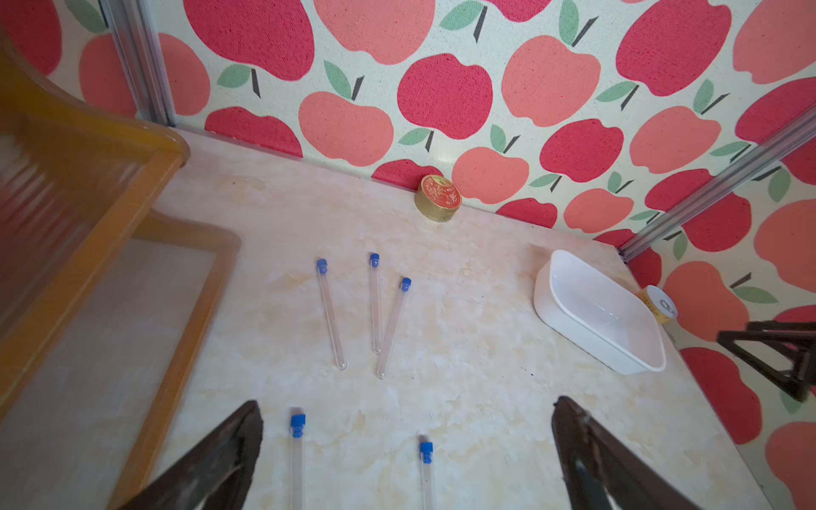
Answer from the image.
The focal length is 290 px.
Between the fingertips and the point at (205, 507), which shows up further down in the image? The point at (205, 507) is further down in the image.
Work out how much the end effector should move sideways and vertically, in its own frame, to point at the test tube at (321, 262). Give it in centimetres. Move the gripper 13 centimetres to the left and 13 centimetres down.
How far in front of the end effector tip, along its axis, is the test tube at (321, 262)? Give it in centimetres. Around 33 centimetres forward.
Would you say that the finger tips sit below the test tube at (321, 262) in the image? Yes.
